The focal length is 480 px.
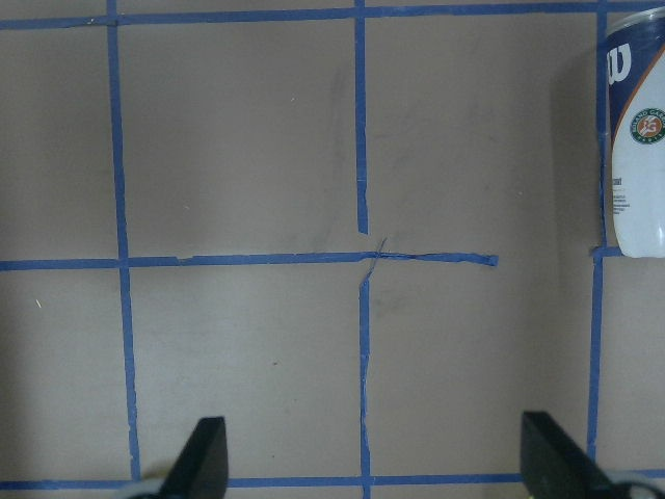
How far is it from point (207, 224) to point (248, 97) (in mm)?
133

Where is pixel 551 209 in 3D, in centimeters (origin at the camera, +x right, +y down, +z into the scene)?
(21.8, -4.2, 48.4)

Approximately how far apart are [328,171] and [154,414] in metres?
0.311

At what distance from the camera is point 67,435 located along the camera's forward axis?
19.97 inches

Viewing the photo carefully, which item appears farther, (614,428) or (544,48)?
(614,428)

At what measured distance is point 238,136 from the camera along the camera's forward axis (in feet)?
1.575

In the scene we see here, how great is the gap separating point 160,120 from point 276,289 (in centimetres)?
20.5

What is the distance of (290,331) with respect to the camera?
496mm

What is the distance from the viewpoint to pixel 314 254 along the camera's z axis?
0.489 m

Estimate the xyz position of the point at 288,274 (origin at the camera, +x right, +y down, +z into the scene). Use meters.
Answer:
(-0.046, 0.024, 0.491)

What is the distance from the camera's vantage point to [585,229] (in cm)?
48.6

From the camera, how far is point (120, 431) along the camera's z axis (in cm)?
50.7

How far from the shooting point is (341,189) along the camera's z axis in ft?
1.588

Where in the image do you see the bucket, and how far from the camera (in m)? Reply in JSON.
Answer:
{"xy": [636, 136], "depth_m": 0.423}

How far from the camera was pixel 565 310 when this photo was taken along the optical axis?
19.40 inches

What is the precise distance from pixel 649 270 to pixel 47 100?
0.630m
